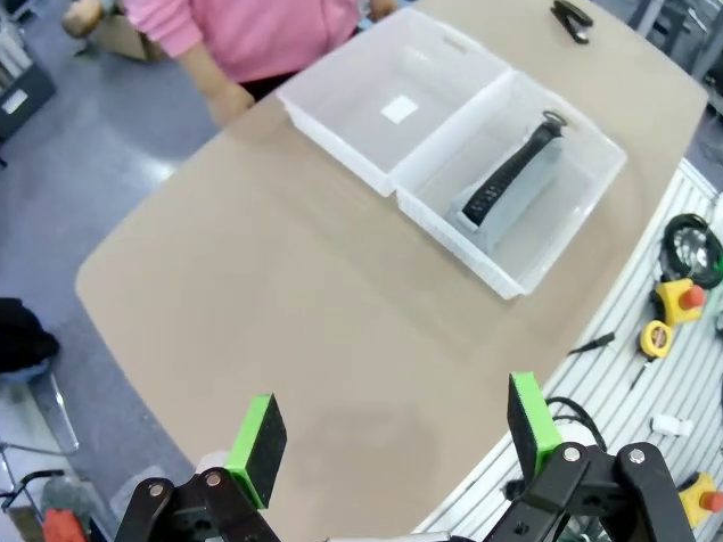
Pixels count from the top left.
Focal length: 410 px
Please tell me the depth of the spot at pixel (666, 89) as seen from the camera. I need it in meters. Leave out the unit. 0.641
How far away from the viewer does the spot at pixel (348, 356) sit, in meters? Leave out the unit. 0.499
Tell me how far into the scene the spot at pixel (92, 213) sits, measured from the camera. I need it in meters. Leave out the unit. 1.644
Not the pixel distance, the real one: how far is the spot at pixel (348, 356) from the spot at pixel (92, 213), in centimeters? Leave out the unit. 173.3
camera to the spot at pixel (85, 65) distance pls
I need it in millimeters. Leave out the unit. 2031
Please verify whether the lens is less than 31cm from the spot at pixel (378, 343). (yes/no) No
